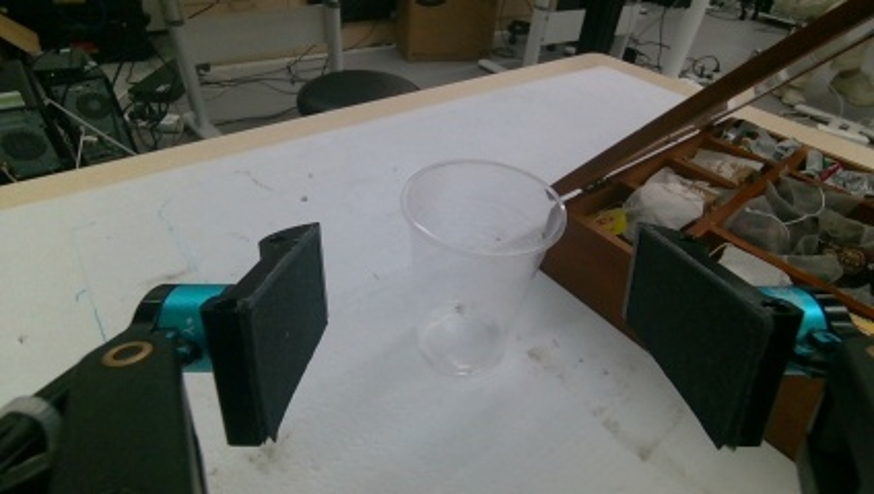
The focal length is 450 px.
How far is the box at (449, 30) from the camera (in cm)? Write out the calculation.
Real size ~ 56.7 cm
Opposite edges: (396, 30), (493, 30)
Size in the image = 493 - 396 = 97 px
Distance = focal length * real size / size in the image = 450 * 56.7 / 97 = 263.0 cm
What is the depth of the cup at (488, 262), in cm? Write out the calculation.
Real size ~ 10.5 cm
Opposite edges: (479, 161), (498, 361)
Size in the image = sqrt((498 - 479)**2 + (361 - 161)**2) = 201 px
Distance = focal length * real size / size in the image = 450 * 10.5 / 201 = 23.5 cm
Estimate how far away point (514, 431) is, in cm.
21.2
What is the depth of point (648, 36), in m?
2.871
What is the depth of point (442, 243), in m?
0.170
